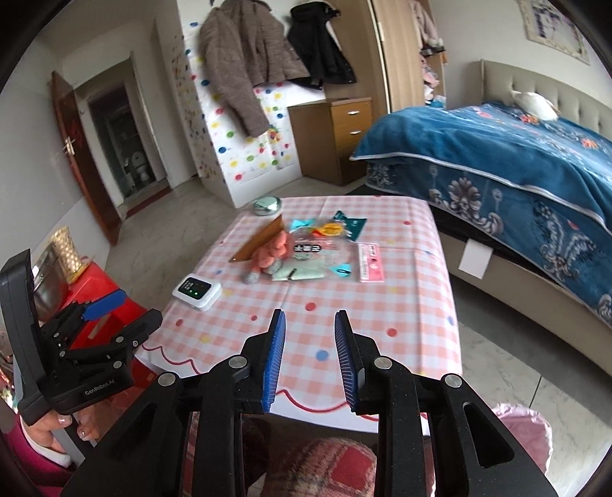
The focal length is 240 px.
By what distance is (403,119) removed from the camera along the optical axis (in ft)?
1.58

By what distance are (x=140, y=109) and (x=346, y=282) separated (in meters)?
4.25

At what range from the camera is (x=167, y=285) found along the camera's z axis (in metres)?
1.10

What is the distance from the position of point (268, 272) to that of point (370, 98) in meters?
1.54

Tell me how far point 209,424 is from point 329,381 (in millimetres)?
208

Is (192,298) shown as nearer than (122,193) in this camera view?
Yes

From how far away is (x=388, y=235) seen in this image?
0.41 meters

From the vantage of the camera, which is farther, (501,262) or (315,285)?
(501,262)

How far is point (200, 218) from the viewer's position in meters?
1.63

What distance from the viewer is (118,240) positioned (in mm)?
1817

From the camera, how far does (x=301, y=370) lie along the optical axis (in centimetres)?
24.8

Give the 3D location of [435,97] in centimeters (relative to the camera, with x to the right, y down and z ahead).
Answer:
(127.0, -163.7, 168.9)

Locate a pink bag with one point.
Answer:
(524, 424)

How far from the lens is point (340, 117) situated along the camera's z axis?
4.119 ft

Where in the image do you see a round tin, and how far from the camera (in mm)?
[267, 205], 529 mm

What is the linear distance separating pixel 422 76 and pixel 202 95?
5.519 ft

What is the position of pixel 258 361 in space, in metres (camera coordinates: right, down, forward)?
(-0.019, 0.038, 0.082)

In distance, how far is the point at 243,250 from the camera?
432mm

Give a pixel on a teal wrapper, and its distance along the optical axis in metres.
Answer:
(348,224), 0.425 metres

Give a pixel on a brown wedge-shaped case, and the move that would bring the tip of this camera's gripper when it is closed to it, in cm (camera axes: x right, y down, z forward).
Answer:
(260, 239), offset (-9.3, -7.6, 31.2)

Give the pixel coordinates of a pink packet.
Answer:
[370, 262]

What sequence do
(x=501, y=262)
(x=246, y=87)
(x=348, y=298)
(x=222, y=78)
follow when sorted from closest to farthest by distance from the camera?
1. (x=348, y=298)
2. (x=501, y=262)
3. (x=222, y=78)
4. (x=246, y=87)

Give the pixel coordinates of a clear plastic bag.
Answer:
(310, 252)
